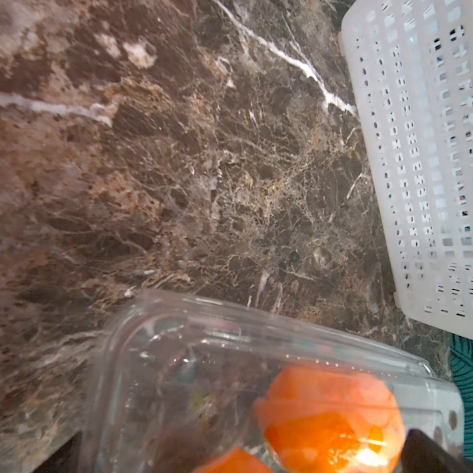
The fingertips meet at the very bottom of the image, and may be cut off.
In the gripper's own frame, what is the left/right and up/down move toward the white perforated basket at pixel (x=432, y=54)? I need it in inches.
right 5.2 in and up 4.5 in
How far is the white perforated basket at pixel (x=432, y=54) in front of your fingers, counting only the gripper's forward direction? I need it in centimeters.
19.9 cm
